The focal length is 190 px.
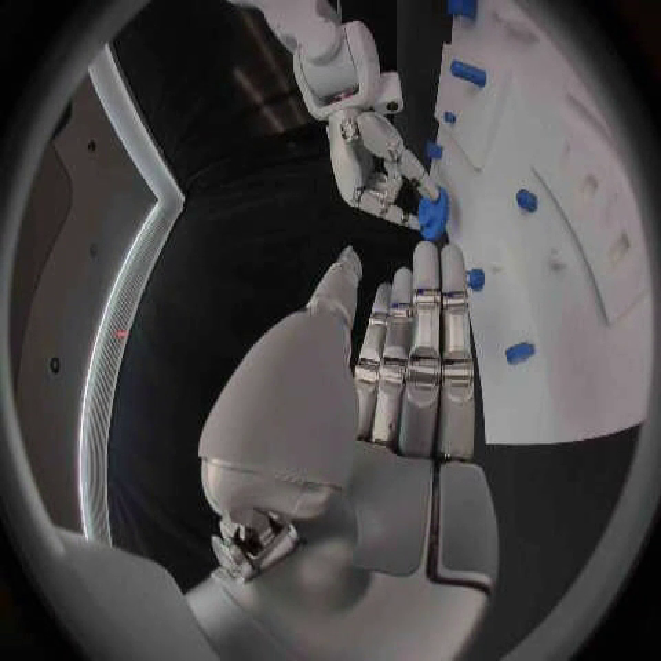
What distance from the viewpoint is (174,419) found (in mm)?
687

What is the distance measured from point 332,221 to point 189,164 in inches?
57.92

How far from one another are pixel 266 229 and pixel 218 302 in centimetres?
41.5

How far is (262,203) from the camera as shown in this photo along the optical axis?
41.45 inches

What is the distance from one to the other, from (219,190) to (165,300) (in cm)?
84.0

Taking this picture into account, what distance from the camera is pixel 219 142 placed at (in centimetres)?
104.9

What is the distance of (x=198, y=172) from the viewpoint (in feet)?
3.869

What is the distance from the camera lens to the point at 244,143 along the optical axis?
1091 millimetres

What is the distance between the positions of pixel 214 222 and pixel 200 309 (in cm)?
58.1

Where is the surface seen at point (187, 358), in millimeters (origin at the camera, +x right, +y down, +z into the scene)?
(-736, 104, 783)

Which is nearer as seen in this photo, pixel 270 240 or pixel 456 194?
pixel 456 194

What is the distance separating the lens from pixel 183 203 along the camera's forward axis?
1.245 meters

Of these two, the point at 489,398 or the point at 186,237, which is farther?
the point at 186,237

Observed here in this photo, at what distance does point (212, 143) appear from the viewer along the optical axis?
3.428 feet

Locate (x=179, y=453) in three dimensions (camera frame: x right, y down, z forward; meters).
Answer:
(-0.715, 0.449, 0.634)

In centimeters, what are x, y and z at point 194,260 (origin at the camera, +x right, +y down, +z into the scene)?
(-90.1, -37.4, 99.7)

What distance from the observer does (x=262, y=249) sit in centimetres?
91.7

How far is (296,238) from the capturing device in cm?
90.4

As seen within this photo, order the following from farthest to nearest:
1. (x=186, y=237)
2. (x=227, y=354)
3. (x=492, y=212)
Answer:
(x=186, y=237) > (x=227, y=354) > (x=492, y=212)

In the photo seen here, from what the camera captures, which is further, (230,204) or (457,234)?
(230,204)

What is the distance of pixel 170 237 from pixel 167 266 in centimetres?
31.7

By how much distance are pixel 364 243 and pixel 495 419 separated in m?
0.775

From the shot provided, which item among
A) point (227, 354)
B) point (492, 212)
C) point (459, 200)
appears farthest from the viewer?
point (227, 354)
